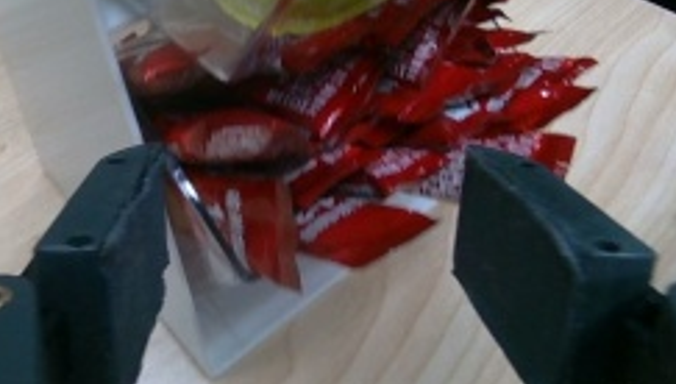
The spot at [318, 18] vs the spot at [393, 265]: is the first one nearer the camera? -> Yes
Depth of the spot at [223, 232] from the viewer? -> 0.148 m
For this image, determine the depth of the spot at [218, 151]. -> 0.138 m
